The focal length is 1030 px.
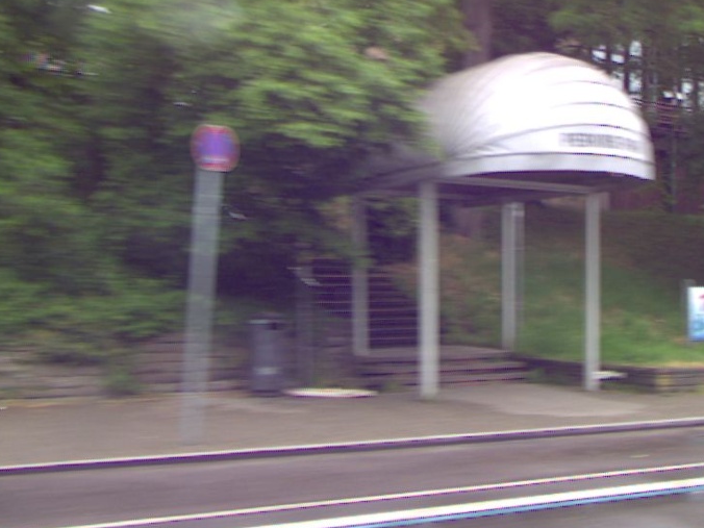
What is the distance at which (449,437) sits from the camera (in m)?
10.6

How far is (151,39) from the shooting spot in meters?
12.6

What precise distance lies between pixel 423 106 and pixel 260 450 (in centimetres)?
585

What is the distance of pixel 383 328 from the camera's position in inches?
687

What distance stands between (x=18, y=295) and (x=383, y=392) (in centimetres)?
478

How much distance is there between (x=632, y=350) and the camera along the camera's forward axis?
15.2 m

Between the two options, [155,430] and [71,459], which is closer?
[71,459]

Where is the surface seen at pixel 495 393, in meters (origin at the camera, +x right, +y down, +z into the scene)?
(1.92, 1.66, 13.62)

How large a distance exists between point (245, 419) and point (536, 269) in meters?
10.7

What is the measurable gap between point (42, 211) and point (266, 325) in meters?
3.18

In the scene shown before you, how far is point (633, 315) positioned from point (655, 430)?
6.53m

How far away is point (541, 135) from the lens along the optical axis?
12.4 m

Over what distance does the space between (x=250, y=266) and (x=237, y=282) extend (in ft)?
2.12

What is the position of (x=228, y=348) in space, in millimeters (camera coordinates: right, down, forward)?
(-1674, 1106, 13984)

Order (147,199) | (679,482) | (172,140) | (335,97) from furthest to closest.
(147,199) > (172,140) > (335,97) > (679,482)

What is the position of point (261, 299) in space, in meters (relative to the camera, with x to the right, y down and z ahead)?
(-1.26, 0.48, 14.53)

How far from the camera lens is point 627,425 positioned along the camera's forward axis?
11.6 metres

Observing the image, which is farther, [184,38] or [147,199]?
[147,199]

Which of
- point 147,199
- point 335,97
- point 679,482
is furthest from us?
point 147,199

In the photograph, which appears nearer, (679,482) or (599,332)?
(679,482)

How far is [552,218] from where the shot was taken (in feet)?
81.8

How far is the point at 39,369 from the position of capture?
41.4 ft

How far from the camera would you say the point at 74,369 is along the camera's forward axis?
12.8 meters
